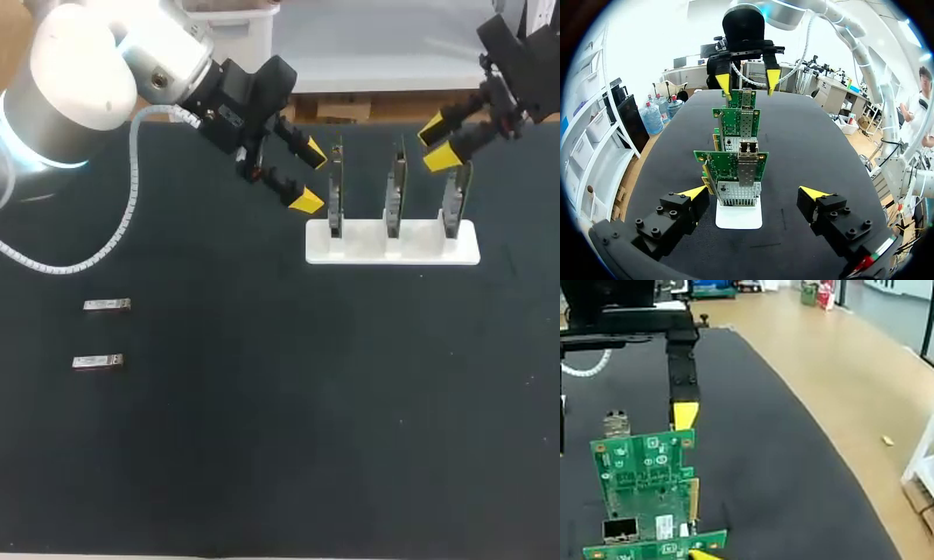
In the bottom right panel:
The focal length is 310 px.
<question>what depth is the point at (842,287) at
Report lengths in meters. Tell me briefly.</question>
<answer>Seen from the camera, the point at (842,287) lies at a depth of 3.965 m.</answer>
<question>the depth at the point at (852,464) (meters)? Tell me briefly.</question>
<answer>The z-distance from the camera to the point at (852,464) is 1.525 m.</answer>
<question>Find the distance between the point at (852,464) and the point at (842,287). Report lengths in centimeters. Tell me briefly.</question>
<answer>Measured in 3D, the distance from the point at (852,464) to the point at (842,287) is 329.3 cm.</answer>
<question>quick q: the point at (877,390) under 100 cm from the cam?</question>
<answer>No.</answer>
